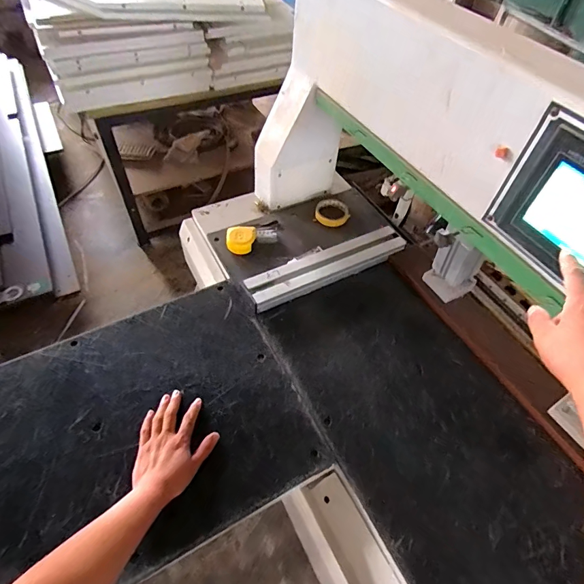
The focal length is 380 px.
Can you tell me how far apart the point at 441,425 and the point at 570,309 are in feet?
1.23

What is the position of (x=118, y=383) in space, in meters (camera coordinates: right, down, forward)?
(-0.315, 0.166, 0.693)

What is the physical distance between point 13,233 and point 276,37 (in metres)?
1.30

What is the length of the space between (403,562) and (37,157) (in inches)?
85.60

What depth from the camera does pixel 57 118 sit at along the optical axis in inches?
80.34

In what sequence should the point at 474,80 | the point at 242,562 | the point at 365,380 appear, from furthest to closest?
the point at 242,562, the point at 365,380, the point at 474,80

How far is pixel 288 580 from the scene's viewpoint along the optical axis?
3.722 feet

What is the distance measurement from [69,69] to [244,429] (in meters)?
1.21

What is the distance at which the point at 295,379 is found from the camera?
0.72 metres

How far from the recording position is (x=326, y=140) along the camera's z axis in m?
0.90

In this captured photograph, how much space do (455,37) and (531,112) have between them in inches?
5.89

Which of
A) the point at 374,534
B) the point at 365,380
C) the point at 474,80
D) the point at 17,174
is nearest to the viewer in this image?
the point at 474,80

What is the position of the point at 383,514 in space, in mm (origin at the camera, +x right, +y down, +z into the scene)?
(141, 342, 583)

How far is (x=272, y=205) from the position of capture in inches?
39.45

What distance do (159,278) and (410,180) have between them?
136.5cm

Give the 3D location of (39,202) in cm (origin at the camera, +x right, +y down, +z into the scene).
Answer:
(-108.0, -38.3, 163.6)

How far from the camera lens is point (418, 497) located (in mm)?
608

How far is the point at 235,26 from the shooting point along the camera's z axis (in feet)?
4.79

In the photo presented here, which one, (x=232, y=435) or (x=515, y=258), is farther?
(x=232, y=435)

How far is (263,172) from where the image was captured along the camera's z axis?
0.96 metres

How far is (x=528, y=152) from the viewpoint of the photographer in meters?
0.46

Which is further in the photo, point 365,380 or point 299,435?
point 365,380
